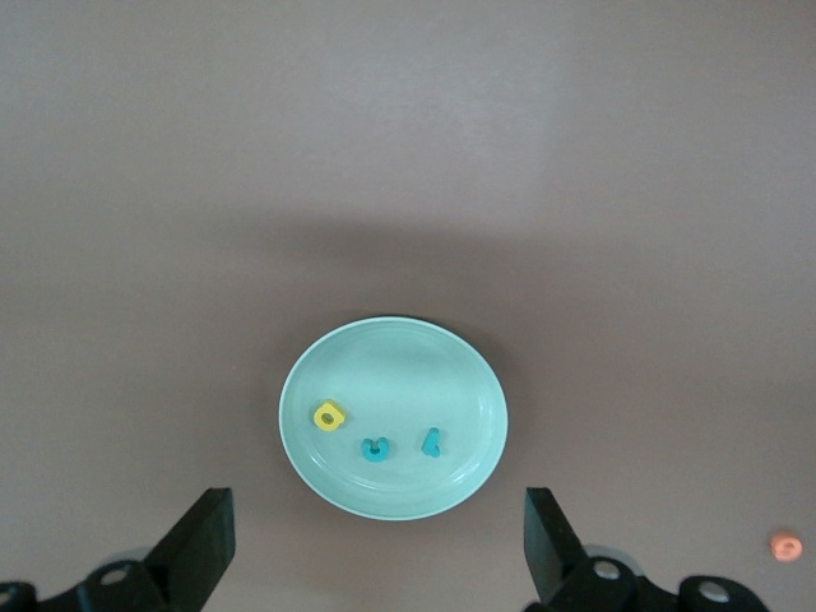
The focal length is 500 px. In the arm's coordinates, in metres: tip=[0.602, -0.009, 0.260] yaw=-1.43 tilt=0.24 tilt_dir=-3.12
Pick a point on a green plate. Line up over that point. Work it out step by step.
Green plate: at (397, 364)
Where the gripper would land: (407, 285)
Error right in the picture ~ -0.011 m
Error up in the picture ~ -0.070 m
Picture right, in the arm's axes = (cos(yaw), sin(yaw)) = (cos(-1.43), sin(-1.43)) = (0.140, -0.990)
Picture up, in the arm's axes = (-sin(yaw), cos(yaw)) = (0.990, 0.140)
Move = error right * picture right + error up * picture up = -0.011 * (0.140, -0.990) + (-0.070) * (0.990, 0.140) = (-0.071, 0.001) m
New position = tip + move = (0.602, -0.009) + (-0.071, 0.001) = (0.531, -0.008) m
Length of the move = sqrt((-0.071)**2 + 0.001**2) = 0.071 m
Lined up already (within 0.02 m)? 0.071 >= 0.02, so no
